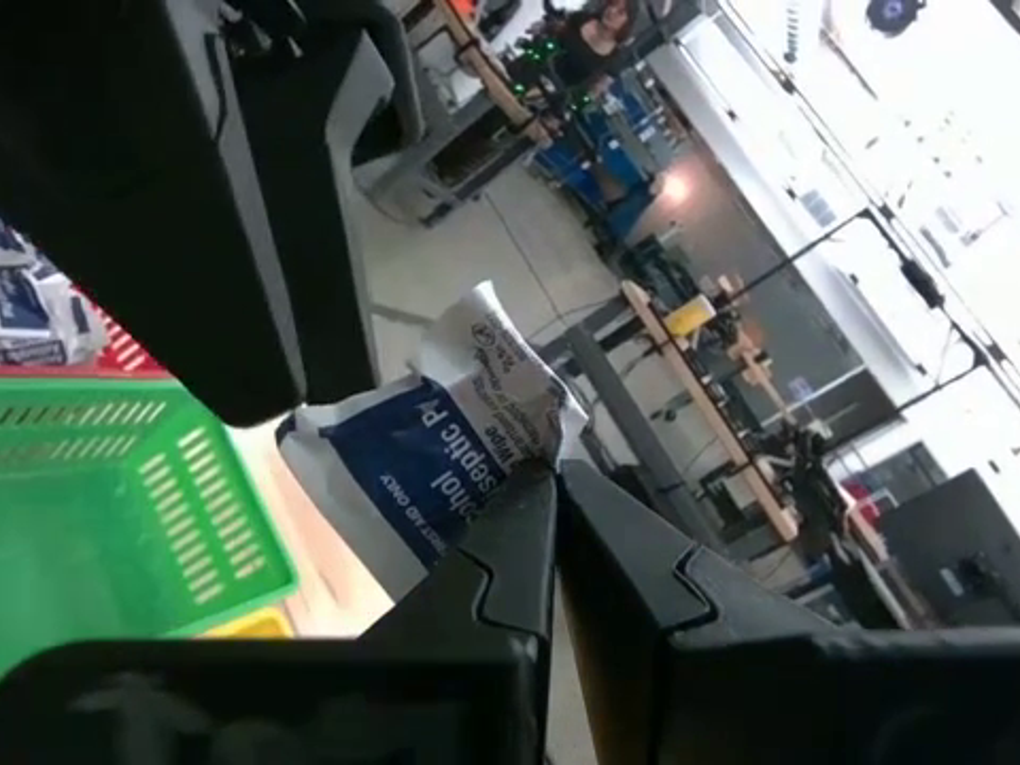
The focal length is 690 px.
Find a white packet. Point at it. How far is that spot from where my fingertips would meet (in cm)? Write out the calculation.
Where the fingertips would meet: pixel (570, 493), depth ≈ 10.9 cm
White packet: pixel (400, 455), depth ≈ 9.8 cm
Forward = object depth - fingertip depth = 9.8 - 10.9 = -1.1 cm
Right of the fingertips ≈ -2.5 cm
Down from the fingertips ≈ -0.7 cm
Straight-line distance = √(forward² + right² + down²) = √((-1.1)² + (-2.5)² + (-0.7)²) = 2.8 cm
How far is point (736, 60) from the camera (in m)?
4.118
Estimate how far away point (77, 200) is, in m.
0.085
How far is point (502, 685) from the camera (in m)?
0.035
